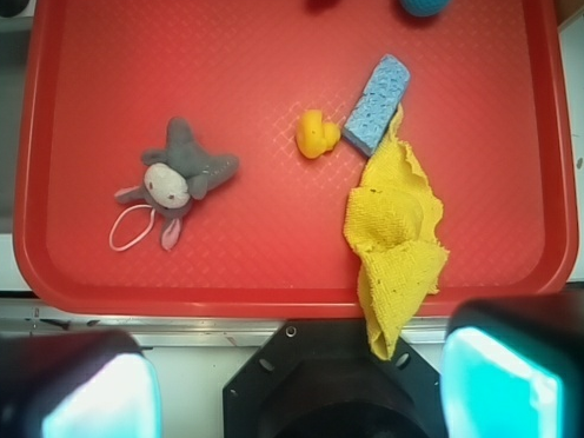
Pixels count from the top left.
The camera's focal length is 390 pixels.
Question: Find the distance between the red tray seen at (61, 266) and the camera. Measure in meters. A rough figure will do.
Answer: Close to 0.28 meters.

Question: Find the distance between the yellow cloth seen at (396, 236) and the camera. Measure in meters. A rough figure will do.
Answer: Close to 0.25 meters.

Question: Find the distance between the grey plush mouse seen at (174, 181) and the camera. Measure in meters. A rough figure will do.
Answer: Close to 0.25 meters.

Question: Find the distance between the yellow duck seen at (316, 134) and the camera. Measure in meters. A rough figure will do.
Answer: Close to 0.26 meters.

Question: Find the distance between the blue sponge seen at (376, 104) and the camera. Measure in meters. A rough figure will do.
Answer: Close to 0.27 meters.

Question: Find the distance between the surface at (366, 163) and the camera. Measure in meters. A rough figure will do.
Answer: Close to 0.29 meters.

